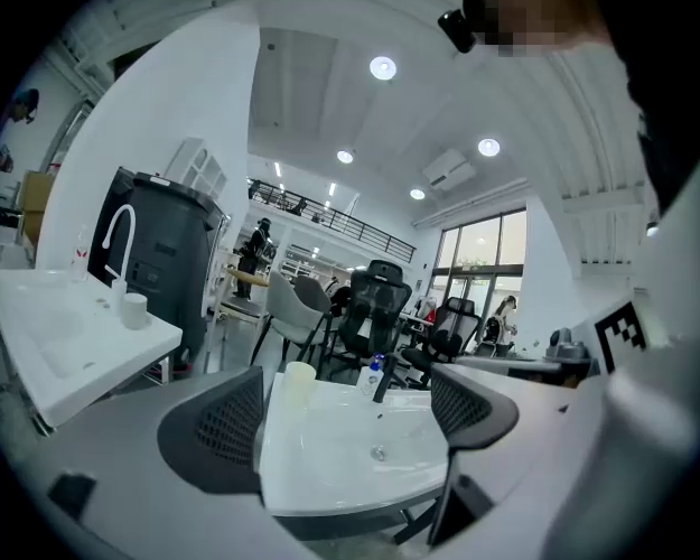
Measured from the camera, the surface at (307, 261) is 22.0 ft away.
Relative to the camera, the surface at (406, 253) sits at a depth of 21.1 ft.
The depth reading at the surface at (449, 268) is 17.0 ft.
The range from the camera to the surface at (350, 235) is 20.3 ft.
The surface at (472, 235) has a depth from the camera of 15.5 ft.
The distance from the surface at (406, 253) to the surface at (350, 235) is 7.5 ft.
